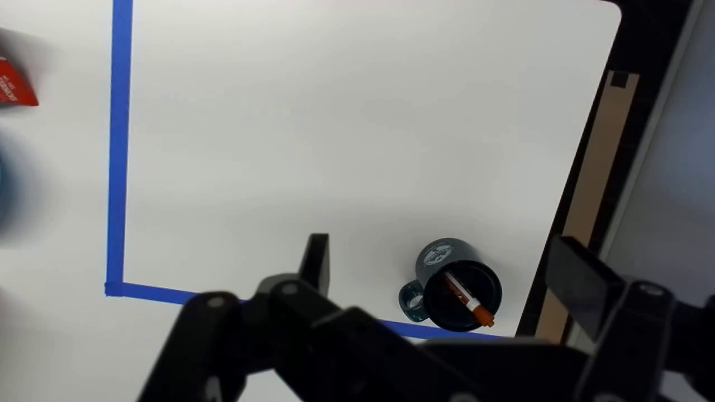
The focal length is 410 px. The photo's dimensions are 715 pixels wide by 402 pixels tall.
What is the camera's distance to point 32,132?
53.8 centimetres

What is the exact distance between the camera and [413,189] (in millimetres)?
577

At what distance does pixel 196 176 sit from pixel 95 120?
0.143 metres

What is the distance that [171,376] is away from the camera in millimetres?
83

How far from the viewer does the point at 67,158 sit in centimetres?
55.0

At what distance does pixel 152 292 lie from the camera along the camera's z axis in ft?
2.004

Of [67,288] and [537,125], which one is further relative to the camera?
[67,288]

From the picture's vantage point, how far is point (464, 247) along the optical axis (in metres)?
0.567

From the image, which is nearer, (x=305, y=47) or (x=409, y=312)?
(x=305, y=47)

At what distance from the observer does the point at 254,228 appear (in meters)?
0.586

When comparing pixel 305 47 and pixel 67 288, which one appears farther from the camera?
pixel 67 288

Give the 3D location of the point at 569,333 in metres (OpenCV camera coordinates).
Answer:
(0.821, 0.510, 1.603)

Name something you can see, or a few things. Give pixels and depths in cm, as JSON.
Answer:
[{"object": "cup", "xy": [447, 253], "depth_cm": 54.8}]

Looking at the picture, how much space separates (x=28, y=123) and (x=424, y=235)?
55.2 cm

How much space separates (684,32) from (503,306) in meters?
1.280

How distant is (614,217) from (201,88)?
56.38 inches

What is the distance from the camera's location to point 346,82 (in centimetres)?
53.2

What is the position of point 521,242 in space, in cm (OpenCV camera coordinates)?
(24.1, 5.9, 60.8)
